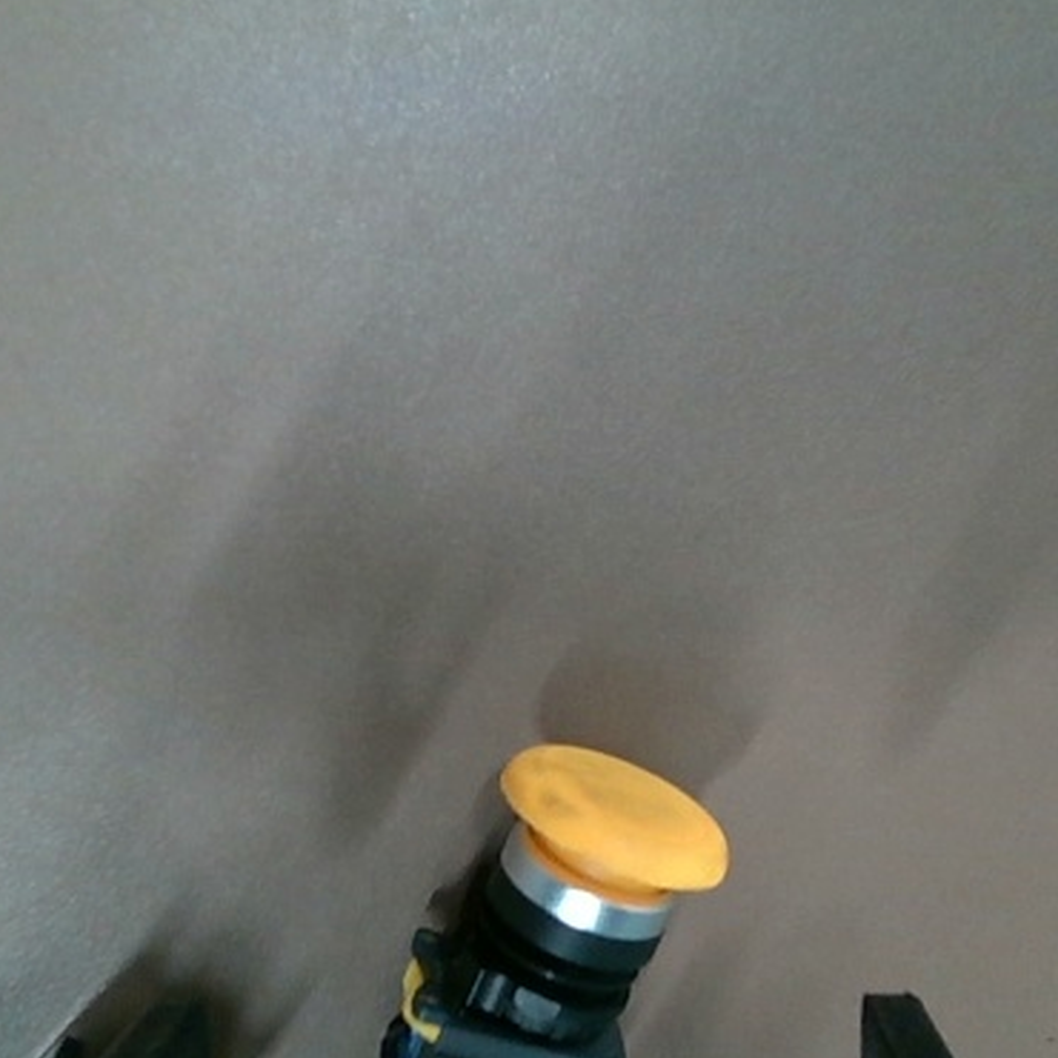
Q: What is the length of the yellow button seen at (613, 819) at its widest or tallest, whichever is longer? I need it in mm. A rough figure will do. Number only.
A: 37
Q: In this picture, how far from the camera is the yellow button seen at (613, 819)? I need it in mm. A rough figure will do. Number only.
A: 169
